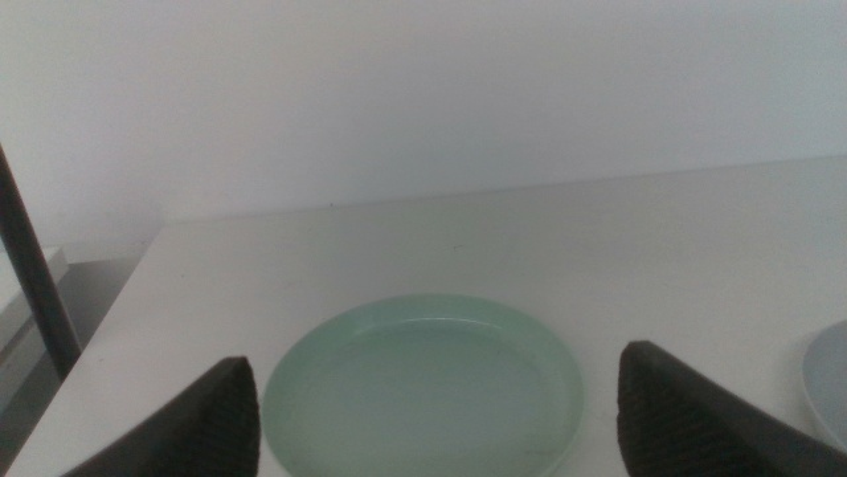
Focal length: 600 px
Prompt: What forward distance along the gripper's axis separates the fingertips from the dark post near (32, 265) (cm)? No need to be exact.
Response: 27 centimeters

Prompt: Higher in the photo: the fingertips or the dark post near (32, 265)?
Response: the dark post near (32, 265)

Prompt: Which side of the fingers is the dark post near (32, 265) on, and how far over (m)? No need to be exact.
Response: 0.27 meters left

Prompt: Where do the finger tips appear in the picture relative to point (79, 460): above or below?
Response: above

